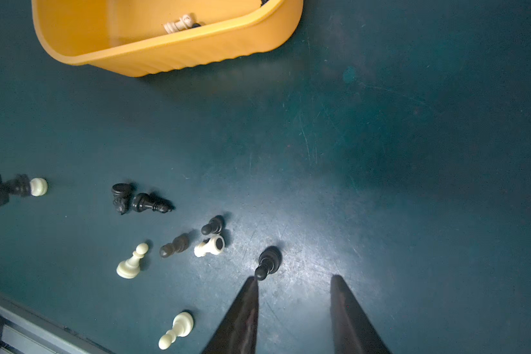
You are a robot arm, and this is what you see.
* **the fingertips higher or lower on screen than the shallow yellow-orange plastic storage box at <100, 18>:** Lower.
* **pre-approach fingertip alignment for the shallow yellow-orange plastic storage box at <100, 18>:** Left 0.207m and up 0.118m.
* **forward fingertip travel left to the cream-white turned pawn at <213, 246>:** 0.095m.
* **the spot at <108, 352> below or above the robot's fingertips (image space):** Below.
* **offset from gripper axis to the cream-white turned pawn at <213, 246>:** Left 0.074m and down 0.072m.
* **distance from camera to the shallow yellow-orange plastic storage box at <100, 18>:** 0.236m.
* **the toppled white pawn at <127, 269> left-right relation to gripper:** Left.
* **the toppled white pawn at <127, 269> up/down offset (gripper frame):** Down 0.111m.
